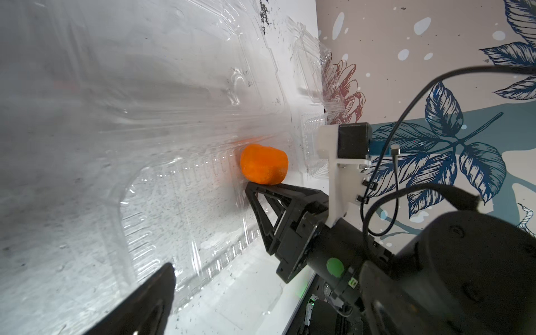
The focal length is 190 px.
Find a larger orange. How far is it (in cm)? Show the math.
Pixel: (263, 161)
Endpoints: (240, 159), (287, 170)
Size in pixels = √((287 - 240)² + (170 - 159)²) = 48 px
True size ≈ 5.9 cm
Depth = focal length × true size / size in pixels = 190 × 5.9 / 48 = 23.4 cm
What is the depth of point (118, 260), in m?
0.13
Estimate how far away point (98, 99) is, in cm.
12.7
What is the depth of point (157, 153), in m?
0.16
